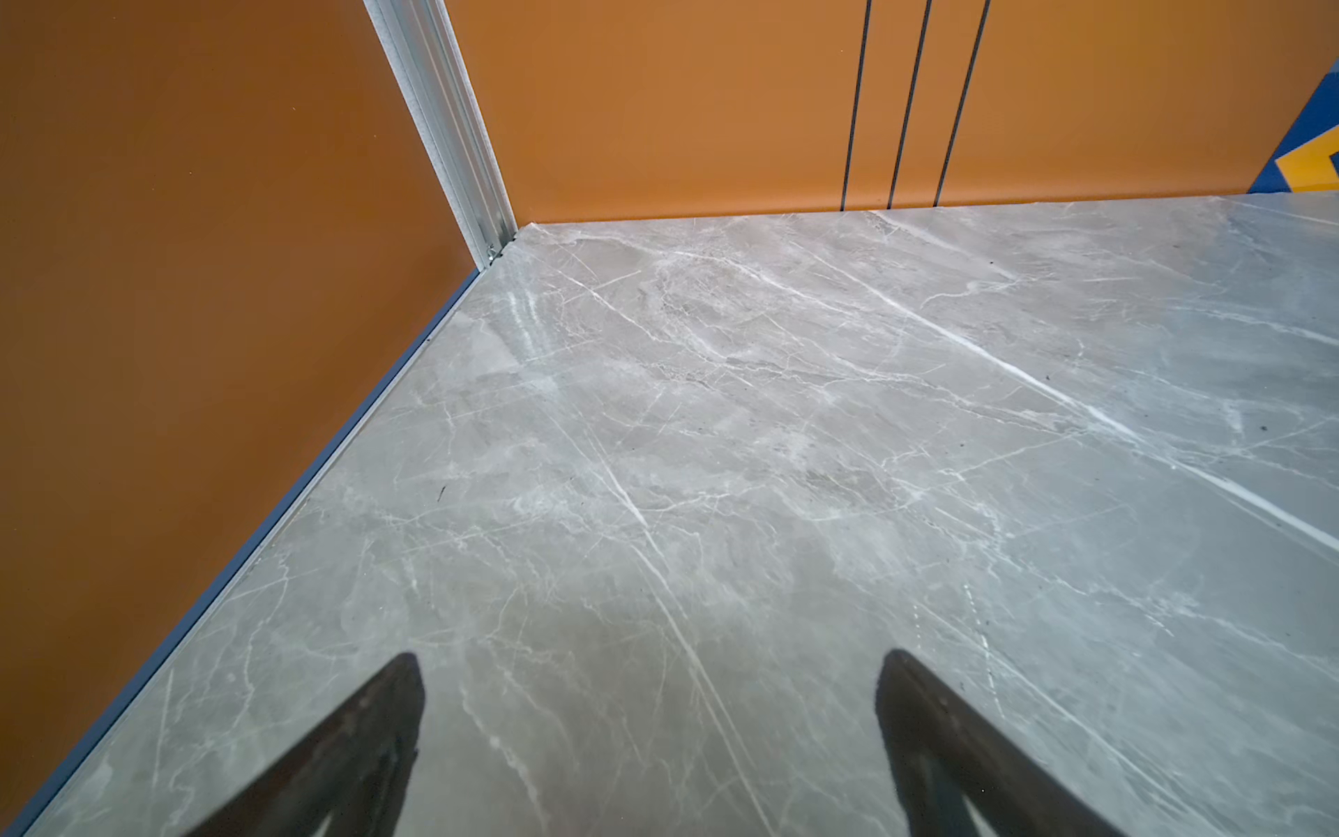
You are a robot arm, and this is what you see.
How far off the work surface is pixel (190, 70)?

162 mm

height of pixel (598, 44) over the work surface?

120 mm

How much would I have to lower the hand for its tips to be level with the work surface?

77 mm

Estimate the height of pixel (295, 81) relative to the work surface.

144 mm

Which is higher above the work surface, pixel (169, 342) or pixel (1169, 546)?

Pixel (169, 342)

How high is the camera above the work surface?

179 mm

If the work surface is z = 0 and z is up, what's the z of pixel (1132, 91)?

54 mm

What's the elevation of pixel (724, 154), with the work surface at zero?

36 mm

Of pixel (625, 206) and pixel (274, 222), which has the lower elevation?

Pixel (625, 206)

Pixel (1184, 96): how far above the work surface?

49 mm

